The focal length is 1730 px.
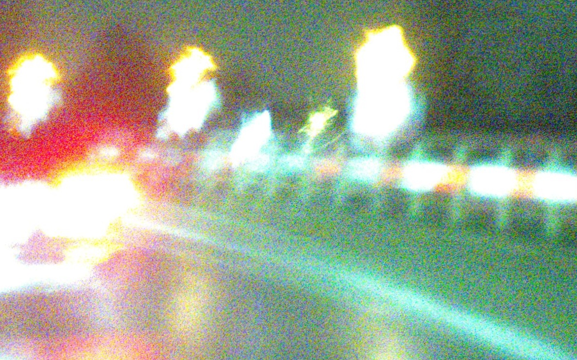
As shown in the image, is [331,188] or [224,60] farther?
[224,60]

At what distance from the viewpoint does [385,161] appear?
2462 cm

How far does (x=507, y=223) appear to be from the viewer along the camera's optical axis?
1995 cm

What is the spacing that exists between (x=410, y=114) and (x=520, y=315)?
993 cm

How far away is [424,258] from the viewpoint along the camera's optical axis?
21019 millimetres

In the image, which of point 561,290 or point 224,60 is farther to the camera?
point 224,60

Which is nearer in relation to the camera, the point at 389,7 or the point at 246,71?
the point at 389,7

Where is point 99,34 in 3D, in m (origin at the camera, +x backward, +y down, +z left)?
(-38.99, -3.28, 4.26)

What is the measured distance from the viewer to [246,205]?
31.9 meters

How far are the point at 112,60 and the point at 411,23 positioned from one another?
8850 millimetres

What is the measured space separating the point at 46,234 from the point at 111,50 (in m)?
28.4

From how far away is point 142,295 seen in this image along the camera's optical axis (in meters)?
11.0

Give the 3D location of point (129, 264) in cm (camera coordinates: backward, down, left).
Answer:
(-1105, 54, 101)

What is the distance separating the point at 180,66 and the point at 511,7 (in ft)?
29.5

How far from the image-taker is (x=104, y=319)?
11.0 meters

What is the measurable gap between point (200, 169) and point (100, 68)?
9.51 metres

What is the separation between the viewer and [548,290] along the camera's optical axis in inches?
672

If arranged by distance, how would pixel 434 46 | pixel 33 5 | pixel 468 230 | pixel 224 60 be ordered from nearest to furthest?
pixel 468 230
pixel 434 46
pixel 224 60
pixel 33 5

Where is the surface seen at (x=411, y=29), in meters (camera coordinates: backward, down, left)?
(-24.53, -2.12, -1.75)

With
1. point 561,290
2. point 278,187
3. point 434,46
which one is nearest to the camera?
point 561,290

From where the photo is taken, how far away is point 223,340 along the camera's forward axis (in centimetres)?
3200

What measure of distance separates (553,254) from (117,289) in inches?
363

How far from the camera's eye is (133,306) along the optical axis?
11.0m
